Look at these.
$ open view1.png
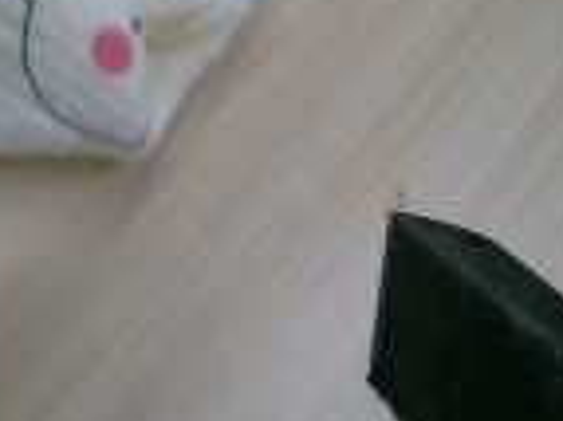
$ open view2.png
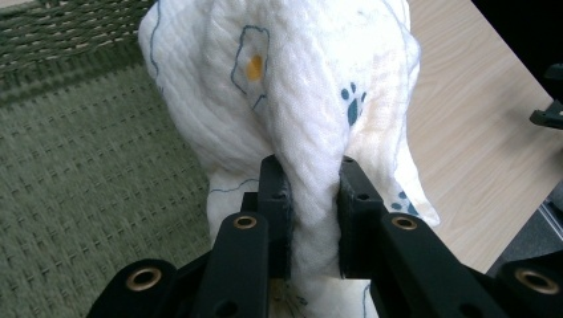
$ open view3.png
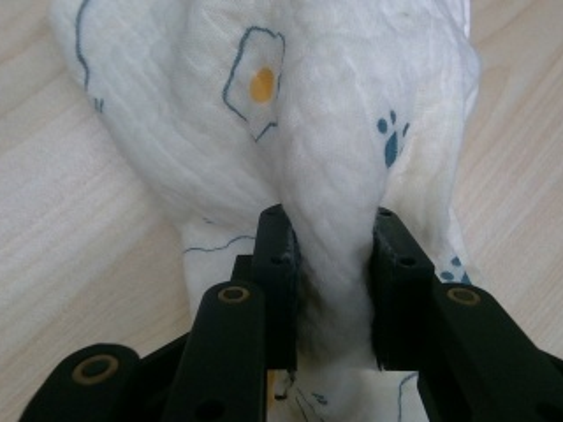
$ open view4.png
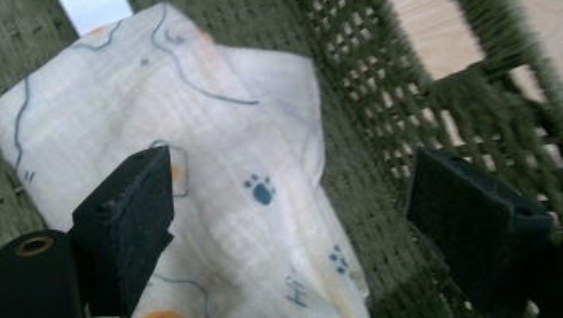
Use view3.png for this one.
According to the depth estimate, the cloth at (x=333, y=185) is 8.3 cm from the camera.
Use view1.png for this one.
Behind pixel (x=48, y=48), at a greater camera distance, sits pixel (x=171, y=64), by 3.0 cm.
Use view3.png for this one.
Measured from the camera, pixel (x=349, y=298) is 8.5 cm away.
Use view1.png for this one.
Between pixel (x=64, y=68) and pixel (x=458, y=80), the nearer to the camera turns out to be pixel (x=64, y=68).
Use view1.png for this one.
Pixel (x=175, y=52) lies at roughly 18.0 cm from the camera.
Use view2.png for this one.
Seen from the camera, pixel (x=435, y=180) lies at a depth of 38.7 cm.
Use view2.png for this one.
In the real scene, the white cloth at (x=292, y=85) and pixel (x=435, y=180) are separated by 37.0 cm, point to point.
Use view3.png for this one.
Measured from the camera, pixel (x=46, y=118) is 13.6 cm away.
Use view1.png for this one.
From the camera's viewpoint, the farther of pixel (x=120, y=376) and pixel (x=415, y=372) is pixel (x=120, y=376).
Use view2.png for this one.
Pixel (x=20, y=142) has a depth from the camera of 26.4 cm.
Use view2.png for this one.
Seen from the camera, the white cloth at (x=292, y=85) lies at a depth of 8.4 cm.
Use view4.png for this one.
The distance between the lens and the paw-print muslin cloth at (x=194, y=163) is 15.7 cm.
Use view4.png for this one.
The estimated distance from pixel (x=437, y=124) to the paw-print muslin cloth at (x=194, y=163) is 11.4 cm.
